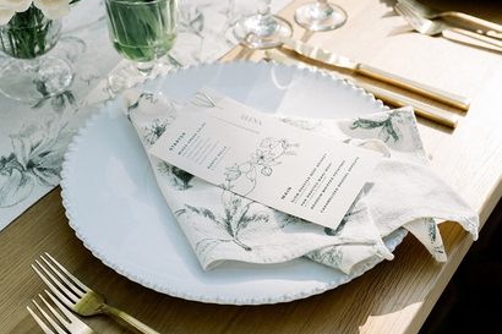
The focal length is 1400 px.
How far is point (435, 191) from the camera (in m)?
1.202
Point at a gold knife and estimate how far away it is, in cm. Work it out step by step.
Pixel: (388, 98)
Opposite edges: (266, 51), (457, 122)
Size in the image = √((457 - 266)² + (122 - 51)²) = 204 px
Actual size ≈ 19.9 cm
Depth = focal length × actual size / size in the image = 1400 × 19.9 / 204 = 136.6 cm
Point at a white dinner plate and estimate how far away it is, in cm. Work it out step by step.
Pixel: (142, 211)
Opposite edges: (86, 245), (370, 96)
Size in the image = √((370 - 86)² + (245 - 96)²) = 321 px
Actual size ≈ 28.2 cm
Depth = focal length × actual size / size in the image = 1400 × 28.2 / 321 = 123.0 cm
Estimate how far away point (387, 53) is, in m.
1.467
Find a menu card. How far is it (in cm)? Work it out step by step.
Pixel: (267, 159)
Opposite edges: (169, 127), (360, 189)
Size in the image = √((360 - 169)² + (189 - 127)²) = 201 px
Actual size ≈ 17.9 cm
Depth = focal length × actual size / size in the image = 1400 × 17.9 / 201 = 124.7 cm
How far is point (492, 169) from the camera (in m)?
1.292
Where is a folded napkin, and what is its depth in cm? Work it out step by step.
Pixel: (295, 236)
Opposite edges: (161, 190), (467, 204)
Size in the image = √((467 - 161)² + (204 - 190)²) = 306 px
Actual size ≈ 26.1 cm
Depth = focal length × actual size / size in the image = 1400 × 26.1 / 306 = 119.4 cm
